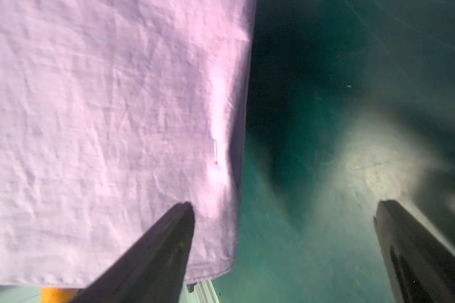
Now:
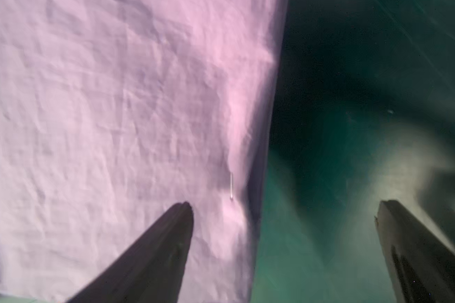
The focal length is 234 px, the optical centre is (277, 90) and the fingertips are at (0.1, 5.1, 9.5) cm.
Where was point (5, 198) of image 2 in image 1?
out of view
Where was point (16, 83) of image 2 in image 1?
[3, 68]
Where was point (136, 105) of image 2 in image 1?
[126, 83]
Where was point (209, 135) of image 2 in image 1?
[193, 107]
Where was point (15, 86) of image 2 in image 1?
[2, 71]
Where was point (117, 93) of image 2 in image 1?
[107, 73]
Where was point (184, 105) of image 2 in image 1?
[170, 82]
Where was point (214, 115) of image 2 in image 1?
[197, 89]
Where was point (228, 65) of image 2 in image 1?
[209, 44]
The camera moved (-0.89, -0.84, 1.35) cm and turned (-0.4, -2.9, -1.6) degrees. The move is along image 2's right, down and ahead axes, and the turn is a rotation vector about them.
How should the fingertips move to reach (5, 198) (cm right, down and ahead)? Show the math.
Match in image 1: out of view, so can't triangulate
Depth ≈ 12.4 cm
Right of the camera ≈ -14.5 cm
Down from the camera ≈ 5.4 cm
From the fingertips = (right, down, depth) - fingertips = (-14.5, 5.4, 12.4) - (0.1, 5.1, 9.5) = (-14.6, 0.3, 2.9) cm
Between the fingers? no
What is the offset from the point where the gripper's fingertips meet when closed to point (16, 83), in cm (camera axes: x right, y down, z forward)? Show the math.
Match in image 1: (3, 68)
Lens distortion: small, but non-square pixels can throw off triangulation
Depth ≈ 10.2 cm
Right of the camera = (x - centre x) * depth / focal length = (16 - 277) * 10.2 / 234 = -11.4 cm
Down from the camera = (y - centre y) * depth / focal length = (83 - 90) * 10.2 / 234 = -0.3 cm
From the fingertips = (right, down, depth) - fingertips = (-11.4, -0.3, 10.2) - (0.1, 5.1, 9.5) = (-11.5, -5.4, 0.7) cm
Between the fingers? no
